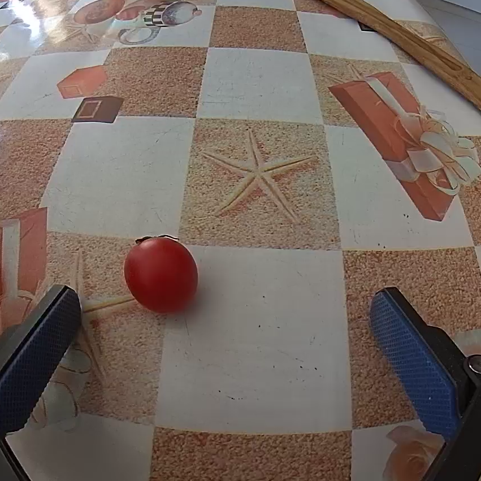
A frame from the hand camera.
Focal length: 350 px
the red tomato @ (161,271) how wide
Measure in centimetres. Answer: 2.3 cm.
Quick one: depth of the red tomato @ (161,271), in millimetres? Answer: 100 mm.
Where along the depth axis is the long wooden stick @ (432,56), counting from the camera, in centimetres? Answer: 18.4 cm.
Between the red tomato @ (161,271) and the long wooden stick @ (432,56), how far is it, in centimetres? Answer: 20.5 cm.
